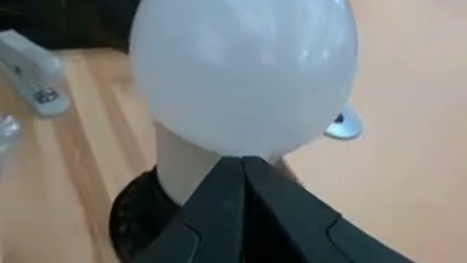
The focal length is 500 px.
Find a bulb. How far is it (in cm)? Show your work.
Position in the image: (244, 27)
Edge pixels: (130, 47), (355, 47)
Apparent span = 355 - 130 = 225 px
Physical span ≈ 5.7 cm
Depth = focal length * physical span / apparent span = 500 * 5.7 / 225 = 12.7 cm
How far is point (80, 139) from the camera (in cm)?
47.8
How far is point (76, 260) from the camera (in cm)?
37.1
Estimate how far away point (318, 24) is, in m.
0.12
